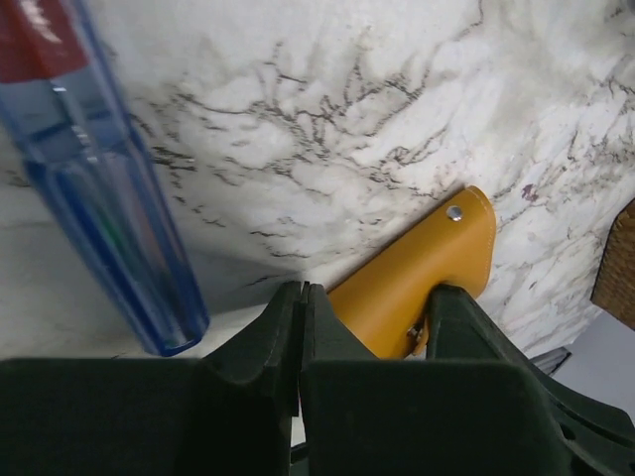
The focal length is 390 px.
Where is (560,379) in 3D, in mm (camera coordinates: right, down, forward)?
(461, 263, 741)

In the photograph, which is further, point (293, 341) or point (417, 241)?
point (417, 241)

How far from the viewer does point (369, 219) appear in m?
0.152

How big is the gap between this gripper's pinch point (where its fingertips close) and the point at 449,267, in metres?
0.073

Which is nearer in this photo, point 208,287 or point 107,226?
point 107,226

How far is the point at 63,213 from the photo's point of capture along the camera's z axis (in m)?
0.071

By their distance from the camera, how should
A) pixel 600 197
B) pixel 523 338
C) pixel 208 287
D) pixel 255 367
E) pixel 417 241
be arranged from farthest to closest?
pixel 523 338 → pixel 600 197 → pixel 417 241 → pixel 208 287 → pixel 255 367

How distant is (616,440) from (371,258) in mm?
146

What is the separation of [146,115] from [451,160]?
11.7 centimetres

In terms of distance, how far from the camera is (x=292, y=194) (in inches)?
4.83

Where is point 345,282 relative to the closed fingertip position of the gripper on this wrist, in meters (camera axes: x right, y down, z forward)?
(0.017, -0.002, 0.018)

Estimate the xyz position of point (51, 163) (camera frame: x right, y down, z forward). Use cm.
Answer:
(-4.5, -1.3, 6.4)

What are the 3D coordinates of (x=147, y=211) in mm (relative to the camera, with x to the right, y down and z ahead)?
(-37, -7, 82)

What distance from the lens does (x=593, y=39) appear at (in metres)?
0.160

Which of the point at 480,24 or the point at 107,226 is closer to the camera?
the point at 107,226

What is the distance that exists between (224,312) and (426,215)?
0.312ft

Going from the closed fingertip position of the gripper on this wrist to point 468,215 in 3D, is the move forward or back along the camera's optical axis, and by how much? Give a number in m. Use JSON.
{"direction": "forward", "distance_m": 0.019}

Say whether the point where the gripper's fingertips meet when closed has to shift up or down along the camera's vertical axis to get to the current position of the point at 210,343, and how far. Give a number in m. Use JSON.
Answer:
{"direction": "down", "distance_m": 0.019}

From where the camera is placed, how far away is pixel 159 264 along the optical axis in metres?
0.091

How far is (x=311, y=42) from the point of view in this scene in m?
0.096

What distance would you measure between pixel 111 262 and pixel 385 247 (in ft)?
0.377

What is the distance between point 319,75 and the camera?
0.103 m

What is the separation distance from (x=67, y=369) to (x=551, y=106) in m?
0.202

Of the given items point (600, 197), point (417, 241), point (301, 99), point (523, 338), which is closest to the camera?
point (301, 99)

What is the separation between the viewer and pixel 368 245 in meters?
0.163

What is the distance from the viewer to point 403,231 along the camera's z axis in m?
0.171

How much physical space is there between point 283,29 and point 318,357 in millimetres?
74
